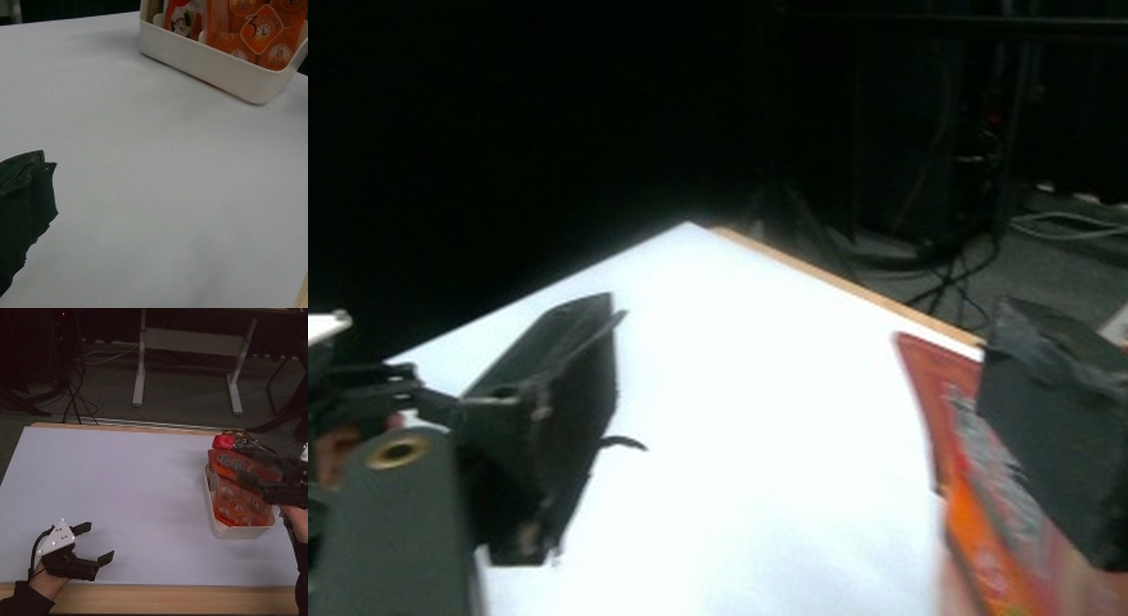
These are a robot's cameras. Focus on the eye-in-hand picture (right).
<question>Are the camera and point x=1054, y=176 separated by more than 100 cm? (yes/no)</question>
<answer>Yes.</answer>
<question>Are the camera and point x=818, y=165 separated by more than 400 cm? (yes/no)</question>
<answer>No.</answer>
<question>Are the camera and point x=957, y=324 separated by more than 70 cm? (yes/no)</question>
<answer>Yes.</answer>
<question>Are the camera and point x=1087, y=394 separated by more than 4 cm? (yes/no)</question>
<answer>Yes.</answer>
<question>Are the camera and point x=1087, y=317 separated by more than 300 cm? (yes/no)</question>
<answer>No.</answer>
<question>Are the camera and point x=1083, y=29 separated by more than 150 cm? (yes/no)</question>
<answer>No.</answer>
